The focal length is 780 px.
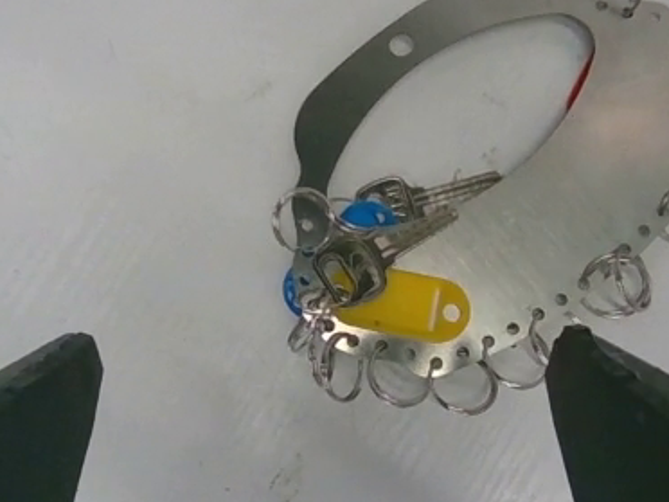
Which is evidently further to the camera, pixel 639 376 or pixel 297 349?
pixel 297 349

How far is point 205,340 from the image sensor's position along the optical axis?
0.269 m

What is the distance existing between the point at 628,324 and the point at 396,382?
8.3 cm

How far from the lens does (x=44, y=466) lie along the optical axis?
120mm

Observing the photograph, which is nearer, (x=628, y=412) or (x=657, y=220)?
(x=628, y=412)

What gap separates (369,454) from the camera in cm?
26.1

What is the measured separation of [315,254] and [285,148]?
42 millimetres

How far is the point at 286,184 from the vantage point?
11.06 inches

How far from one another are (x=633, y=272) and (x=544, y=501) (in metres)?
0.085

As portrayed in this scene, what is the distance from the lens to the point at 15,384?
0.367 feet

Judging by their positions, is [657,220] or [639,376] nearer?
[639,376]

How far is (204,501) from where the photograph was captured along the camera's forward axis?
0.258 metres

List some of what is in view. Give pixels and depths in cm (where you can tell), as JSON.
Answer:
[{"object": "keys", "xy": [425, 195], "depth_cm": 28.0}, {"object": "yellow tag", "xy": [405, 304], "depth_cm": 26.5}, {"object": "keyring", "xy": [642, 146]}, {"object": "blue tag", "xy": [356, 215], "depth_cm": 27.6}]

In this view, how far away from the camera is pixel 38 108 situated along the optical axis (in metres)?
0.287

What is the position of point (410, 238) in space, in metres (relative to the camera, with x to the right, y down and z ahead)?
(0.027, -0.004, 0.274)

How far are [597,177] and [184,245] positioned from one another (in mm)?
150

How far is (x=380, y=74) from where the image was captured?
28.8cm

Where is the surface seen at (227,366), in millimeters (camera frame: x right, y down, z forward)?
(-37, 40, 267)
